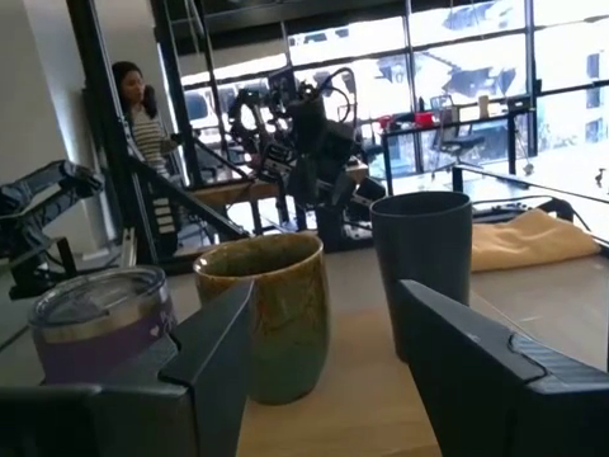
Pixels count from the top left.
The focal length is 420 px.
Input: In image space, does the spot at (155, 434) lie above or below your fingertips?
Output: The spot at (155, 434) appears below the fingertips in the image.
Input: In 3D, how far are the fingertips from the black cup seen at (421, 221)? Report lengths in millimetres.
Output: 203 millimetres in a straight line.
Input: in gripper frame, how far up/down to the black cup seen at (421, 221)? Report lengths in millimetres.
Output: It's 44 millimetres down.
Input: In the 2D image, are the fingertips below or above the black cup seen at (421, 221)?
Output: In the 2D image, the fingertips are below the black cup seen at (421, 221).
